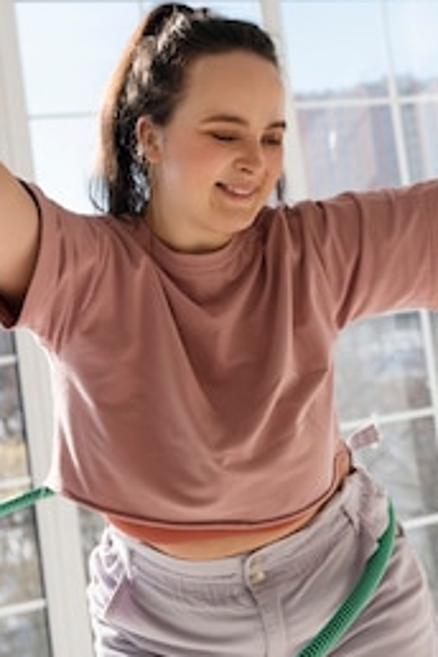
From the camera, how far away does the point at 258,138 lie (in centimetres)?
147

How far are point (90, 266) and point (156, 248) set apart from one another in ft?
0.37

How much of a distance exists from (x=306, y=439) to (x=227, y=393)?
4.2 inches

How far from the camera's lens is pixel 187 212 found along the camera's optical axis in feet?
4.87

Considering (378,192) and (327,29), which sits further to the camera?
(327,29)

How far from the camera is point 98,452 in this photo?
1.42m

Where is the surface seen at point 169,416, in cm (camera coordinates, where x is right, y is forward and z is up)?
(-6, 140, -10)

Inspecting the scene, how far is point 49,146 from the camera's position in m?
3.88

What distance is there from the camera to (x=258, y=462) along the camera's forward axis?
142 centimetres

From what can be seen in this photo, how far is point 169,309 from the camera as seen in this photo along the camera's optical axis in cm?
146

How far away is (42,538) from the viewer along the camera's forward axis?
3794 mm

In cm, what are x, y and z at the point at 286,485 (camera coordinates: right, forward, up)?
(8, 143, -18)

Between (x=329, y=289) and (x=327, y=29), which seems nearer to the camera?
(x=329, y=289)

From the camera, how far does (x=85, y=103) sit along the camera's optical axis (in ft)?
12.9

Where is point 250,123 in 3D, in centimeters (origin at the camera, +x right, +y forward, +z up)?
(4, 147, 24)

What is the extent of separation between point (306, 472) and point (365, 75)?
10.2ft

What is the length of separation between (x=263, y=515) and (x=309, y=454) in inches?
3.6

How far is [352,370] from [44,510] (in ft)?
3.76

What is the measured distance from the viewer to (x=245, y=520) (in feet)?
4.63

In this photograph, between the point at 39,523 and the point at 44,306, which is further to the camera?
the point at 39,523

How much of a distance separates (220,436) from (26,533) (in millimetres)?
2519
